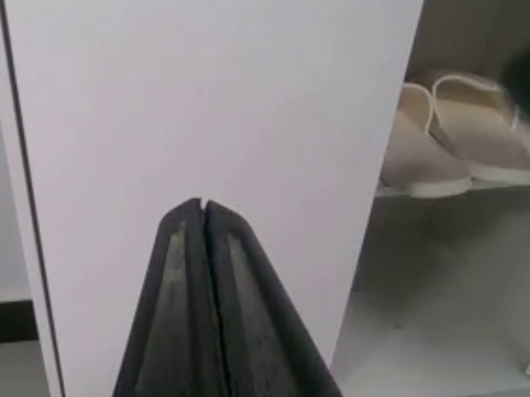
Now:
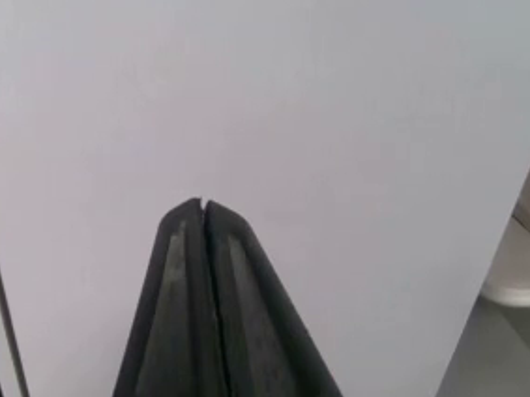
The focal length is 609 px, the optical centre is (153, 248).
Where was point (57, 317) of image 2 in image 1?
[64, 175]
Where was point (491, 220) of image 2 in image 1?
[384, 104]
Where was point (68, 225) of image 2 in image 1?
[73, 97]
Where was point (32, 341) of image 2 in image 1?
[45, 196]
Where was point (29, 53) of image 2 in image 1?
out of view
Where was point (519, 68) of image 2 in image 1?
out of view
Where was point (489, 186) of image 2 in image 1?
[379, 76]
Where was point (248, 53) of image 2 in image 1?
out of view
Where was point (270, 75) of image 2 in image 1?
out of view
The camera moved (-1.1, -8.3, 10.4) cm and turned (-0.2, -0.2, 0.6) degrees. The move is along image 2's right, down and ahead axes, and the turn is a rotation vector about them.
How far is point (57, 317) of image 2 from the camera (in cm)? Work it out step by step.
Same point in image 1: (64, 175)
Lens distortion: small
Without the rotation = (64, 175) rotated by (0.2, 0.2, -0.6) degrees = (65, 174)
Disparity in y = 174 - 317 = -143 px
Pixels from centre = 174 - 248 = -74 px
Depth = (focal length · move down - pixels from centre · move ahead) / disparity = (609 · (-8.3) - (-74) · 10.4) / (-143) = (-5054.7 - (-769.6)) / (-143) = -4285.1 / (-143) = 30.0 cm
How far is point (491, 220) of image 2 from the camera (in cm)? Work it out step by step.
Same point in image 1: (384, 104)
Lens distortion: small
Without the rotation = (384, 104) rotated by (0.2, 0.2, -0.6) degrees = (385, 99)
Disparity in y = 99 - 220 = -121 px
Pixels from centre = 99 - 248 = -149 px
Depth = (focal length · move down - pixels from centre · move ahead) / disparity = (609 · (-8.3) - (-149) · 10.4) / (-121) = (-5054.7 - (-1549.6)) / (-121) = -3505.1 / (-121) = 29.0 cm
